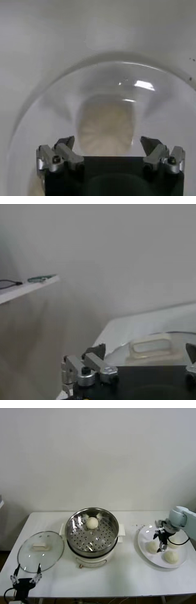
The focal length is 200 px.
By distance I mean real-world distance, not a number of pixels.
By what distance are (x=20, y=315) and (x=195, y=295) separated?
0.723m

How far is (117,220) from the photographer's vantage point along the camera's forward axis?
67.1 centimetres

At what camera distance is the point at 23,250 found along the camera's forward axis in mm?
829

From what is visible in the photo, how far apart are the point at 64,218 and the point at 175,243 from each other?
0.398 meters

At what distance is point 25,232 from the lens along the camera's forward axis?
31.71 inches

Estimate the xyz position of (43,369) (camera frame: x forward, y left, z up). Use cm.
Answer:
(98.7, 24.8, -31.4)

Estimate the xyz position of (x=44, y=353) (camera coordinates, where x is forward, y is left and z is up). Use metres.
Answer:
(0.954, 0.234, -0.230)

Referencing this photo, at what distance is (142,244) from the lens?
2.184ft

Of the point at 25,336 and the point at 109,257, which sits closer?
the point at 109,257

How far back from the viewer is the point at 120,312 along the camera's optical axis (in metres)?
0.769

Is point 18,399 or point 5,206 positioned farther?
point 18,399

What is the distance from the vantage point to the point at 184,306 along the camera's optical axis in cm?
65.6

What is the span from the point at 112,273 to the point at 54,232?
0.259m

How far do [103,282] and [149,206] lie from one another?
306mm

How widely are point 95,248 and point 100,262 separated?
2.03 inches

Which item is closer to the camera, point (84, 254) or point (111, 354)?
point (111, 354)

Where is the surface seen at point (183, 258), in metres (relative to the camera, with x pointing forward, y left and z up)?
(0.632, -0.282, 0.145)

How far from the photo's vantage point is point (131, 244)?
679 mm

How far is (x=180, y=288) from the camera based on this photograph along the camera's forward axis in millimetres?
663

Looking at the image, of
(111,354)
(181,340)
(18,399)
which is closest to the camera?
(181,340)

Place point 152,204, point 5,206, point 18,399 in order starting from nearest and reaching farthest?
point 152,204, point 5,206, point 18,399

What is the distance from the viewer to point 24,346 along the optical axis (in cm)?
97.7

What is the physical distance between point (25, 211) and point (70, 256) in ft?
0.732
